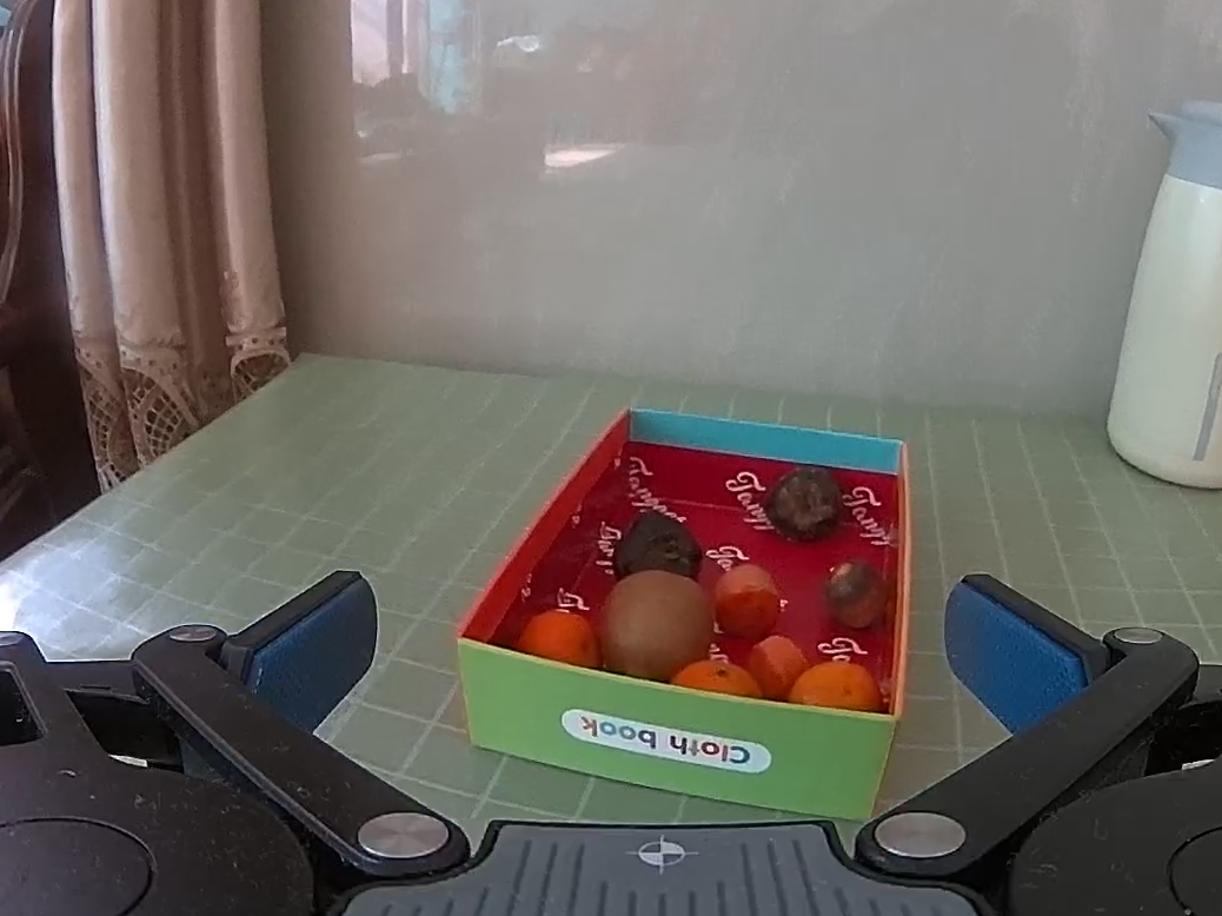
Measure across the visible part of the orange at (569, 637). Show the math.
Real span ~ 3.1 cm
Endpoints: (523, 627), (598, 644)
Apparent span = sqrt((598 - 523)**2 + (644 - 627)**2) = 77 px
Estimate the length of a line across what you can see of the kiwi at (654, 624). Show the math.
Real span ~ 4.8 cm
Endpoints: (598, 613), (712, 636)
Apparent span = sqrt((712 - 598)**2 + (636 - 613)**2) = 116 px
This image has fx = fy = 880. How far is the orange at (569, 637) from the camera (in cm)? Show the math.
Distance = focal length * real span / apparent span = 880 * 3.1 / 77 = 35.4 cm
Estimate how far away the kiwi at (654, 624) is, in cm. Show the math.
Distance = focal length * real span / apparent span = 880 * 4.8 / 116 = 36.4 cm
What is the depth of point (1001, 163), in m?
0.619
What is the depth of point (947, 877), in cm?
5.6
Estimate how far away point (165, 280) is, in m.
0.675
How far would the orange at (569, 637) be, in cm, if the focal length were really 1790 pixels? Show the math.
Distance = focal length * real span / apparent span = 1790 * 3.1 / 77 = 72.1 cm
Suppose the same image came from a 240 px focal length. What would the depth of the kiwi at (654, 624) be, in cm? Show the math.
Distance = focal length * real span / apparent span = 240 * 4.8 / 116 = 9.9 cm
